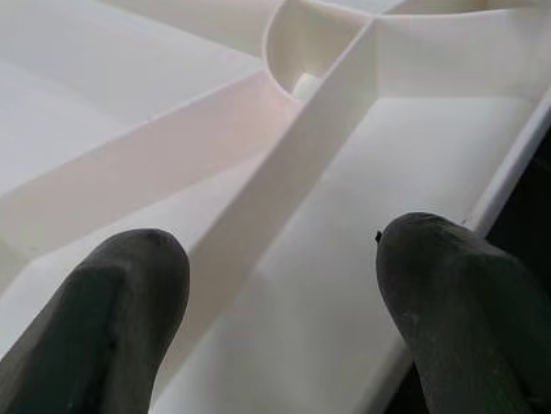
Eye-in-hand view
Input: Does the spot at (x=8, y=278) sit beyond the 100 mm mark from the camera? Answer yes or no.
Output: Yes
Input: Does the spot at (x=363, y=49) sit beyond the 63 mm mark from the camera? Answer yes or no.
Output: Yes
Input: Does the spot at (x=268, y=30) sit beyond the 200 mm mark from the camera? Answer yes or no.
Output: No
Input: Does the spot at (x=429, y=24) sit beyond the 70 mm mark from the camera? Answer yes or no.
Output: Yes
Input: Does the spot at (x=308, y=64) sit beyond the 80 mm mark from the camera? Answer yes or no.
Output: Yes
